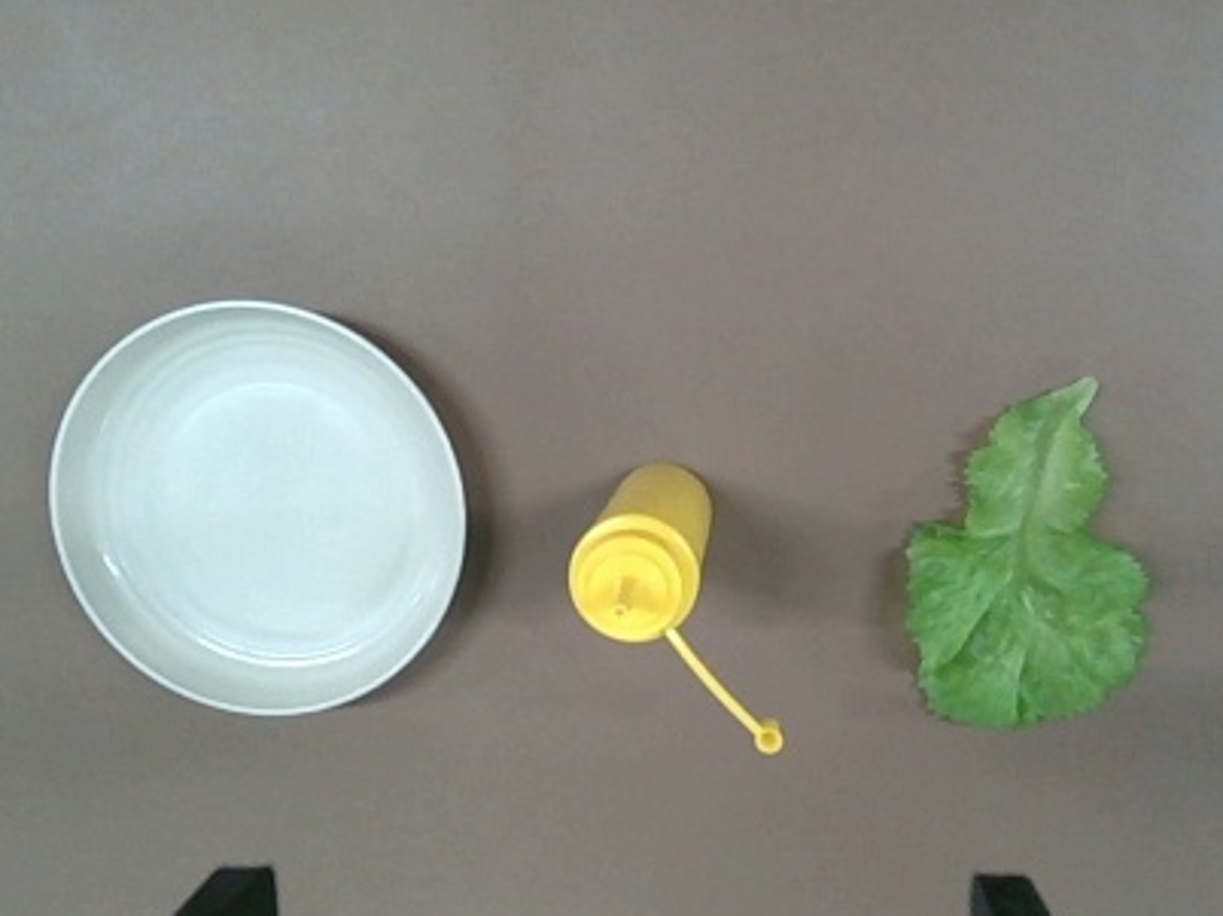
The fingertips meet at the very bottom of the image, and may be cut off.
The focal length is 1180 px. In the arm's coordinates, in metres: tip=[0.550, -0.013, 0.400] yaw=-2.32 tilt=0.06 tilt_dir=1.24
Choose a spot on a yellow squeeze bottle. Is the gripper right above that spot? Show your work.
Yellow squeeze bottle: pixel (640, 558)
Where the gripper would land: (726, 481)
Offset right in the image ≈ -0.026 m
Offset up in the image ≈ -0.005 m
Image right, in the arm's axes = (cos(yaw), sin(yaw)) = (cos(-2.32), sin(-2.32)) = (-0.681, -0.732)
Image up, in the arm's axes = (-sin(yaw), cos(yaw)) = (0.732, -0.681)
Move = offset right · image right + offset up · image up = -0.026 · (-0.681, -0.732) + (-0.005) · (0.732, -0.681) = (0.014, 0.022) m
Goal = tip + move = (0.550, -0.013) + (0.014, 0.022) = (0.564, 0.009) m
Length of the move = √(0.014² + 0.022²) = 0.026 m
Lined up (within 0.02 m)? 0.026 ≥ 0.02, so no
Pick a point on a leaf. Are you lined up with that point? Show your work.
Leaf: pixel (1026, 622)
Where the gripper would land: (726, 481)
Offset right in the image ≈ 0.138 m
Offset up in the image ≈ -0.064 m
Image right, in the arm's axes = (cos(yaw), sin(yaw)) = (cos(-2.32), sin(-2.32)) = (-0.681, -0.732)
Image up, in the arm's axes = (-sin(yaw), cos(yaw)) = (0.732, -0.681)
Move = offset right · image right + offset up · image up = 0.138 · (-0.681, -0.732) + (-0.064) · (0.732, -0.681) = (-0.141, -0.057) m
Goal = tip + move = (0.550, -0.013) + (-0.141, -0.057) = (0.409, -0.070) m
Length of the move = √((-0.141)² + (-0.057)²) = 0.152 m
Lined up (within 0.02 m)? 0.152 ≥ 0.02, so no
